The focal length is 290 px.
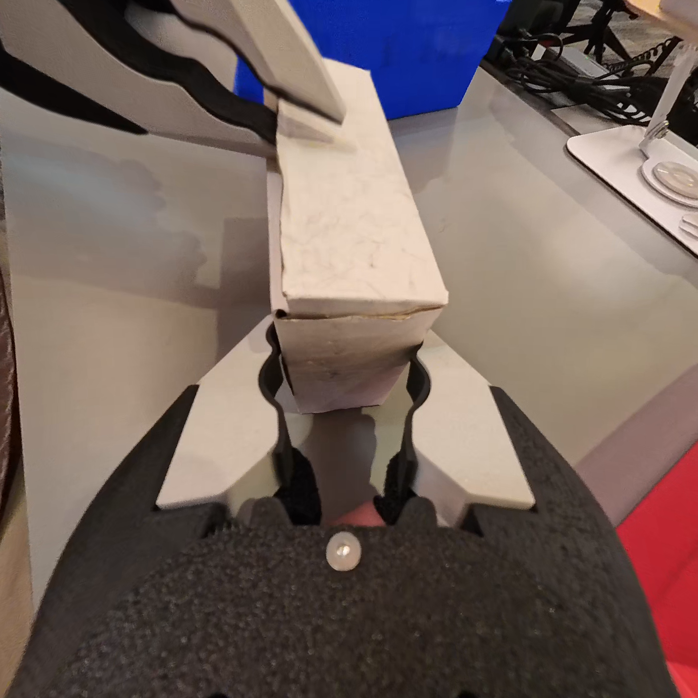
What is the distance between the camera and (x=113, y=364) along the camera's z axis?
6.91 inches

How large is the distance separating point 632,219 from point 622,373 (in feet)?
0.660

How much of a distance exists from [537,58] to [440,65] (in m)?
0.338

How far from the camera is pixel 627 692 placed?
0.119 feet

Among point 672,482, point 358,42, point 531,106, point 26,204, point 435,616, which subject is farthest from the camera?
point 531,106

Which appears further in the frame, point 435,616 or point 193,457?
point 193,457

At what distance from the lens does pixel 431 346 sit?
4.30 inches

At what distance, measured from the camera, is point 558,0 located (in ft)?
4.083

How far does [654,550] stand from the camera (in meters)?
0.130

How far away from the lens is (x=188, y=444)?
0.073 meters

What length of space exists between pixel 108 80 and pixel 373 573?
0.157 m

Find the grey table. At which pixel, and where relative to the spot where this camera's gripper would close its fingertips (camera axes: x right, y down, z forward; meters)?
[528,264], offset (0.159, -0.059, 0.105)

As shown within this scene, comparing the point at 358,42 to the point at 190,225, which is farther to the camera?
the point at 358,42

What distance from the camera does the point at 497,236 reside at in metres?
0.269

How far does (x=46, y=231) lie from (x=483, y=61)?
600mm

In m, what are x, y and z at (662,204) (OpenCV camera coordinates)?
(0.340, -0.156, 0.317)

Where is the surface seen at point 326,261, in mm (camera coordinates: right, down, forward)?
(-7, -26, 87)

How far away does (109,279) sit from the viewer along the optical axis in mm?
202
